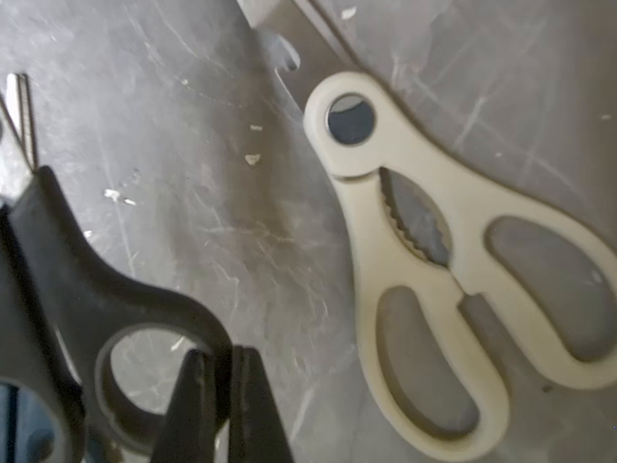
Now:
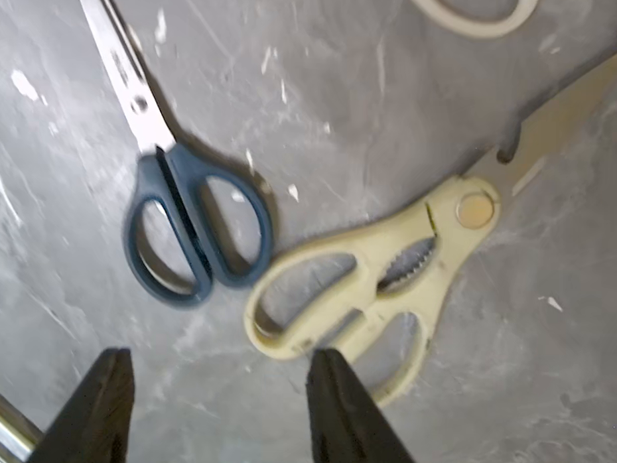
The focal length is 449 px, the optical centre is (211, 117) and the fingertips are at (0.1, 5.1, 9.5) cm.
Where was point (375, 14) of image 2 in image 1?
[319, 359]
